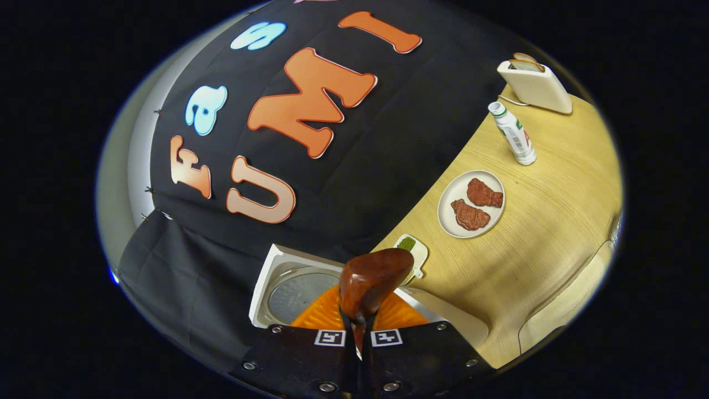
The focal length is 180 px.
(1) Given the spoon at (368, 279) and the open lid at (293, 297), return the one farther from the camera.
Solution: open lid
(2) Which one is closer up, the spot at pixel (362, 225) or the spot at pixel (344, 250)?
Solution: spot at pixel (362, 225)
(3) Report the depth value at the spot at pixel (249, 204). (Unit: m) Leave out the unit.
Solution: 0.668
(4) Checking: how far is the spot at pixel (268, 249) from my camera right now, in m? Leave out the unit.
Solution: 0.825
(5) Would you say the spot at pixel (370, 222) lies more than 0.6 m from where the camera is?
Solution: Yep.
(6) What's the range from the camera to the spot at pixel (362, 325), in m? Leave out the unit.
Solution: 0.076
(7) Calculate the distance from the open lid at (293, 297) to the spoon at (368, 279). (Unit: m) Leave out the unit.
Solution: 0.263
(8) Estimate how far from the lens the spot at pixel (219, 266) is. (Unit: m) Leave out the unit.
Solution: 0.640
